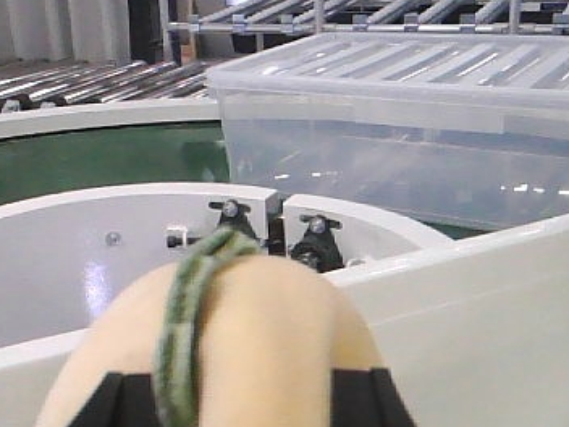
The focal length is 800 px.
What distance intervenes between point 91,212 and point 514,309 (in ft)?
2.443

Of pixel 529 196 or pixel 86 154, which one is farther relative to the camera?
pixel 86 154

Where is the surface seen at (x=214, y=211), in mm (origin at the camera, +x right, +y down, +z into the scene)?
(-90, -3, 1010)

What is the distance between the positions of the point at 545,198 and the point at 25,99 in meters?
1.492

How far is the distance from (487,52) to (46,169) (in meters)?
0.701

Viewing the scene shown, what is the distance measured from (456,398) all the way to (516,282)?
0.057m

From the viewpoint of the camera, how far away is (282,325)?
11.6cm

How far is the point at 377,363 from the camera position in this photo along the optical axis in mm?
140

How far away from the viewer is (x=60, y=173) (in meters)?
1.245

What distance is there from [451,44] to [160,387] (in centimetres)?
115.6

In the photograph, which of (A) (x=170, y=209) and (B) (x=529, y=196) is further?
(A) (x=170, y=209)

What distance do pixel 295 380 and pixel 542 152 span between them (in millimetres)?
828

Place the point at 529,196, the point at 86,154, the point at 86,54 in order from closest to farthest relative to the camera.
1. the point at 529,196
2. the point at 86,154
3. the point at 86,54

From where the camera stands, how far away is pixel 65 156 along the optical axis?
134.6 centimetres

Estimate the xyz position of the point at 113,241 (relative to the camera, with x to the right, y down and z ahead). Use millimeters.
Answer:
(-223, 37, 1026)

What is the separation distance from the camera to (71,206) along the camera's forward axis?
1.001 metres

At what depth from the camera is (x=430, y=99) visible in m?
0.914

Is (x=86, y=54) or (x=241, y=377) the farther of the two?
(x=86, y=54)

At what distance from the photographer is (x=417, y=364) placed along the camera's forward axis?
1.106 ft

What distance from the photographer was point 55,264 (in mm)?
996

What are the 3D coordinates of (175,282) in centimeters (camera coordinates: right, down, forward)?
(-1.7, 1.1, 12.5)

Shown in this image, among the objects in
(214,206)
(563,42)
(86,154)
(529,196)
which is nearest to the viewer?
(529,196)

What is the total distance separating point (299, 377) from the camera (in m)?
0.108
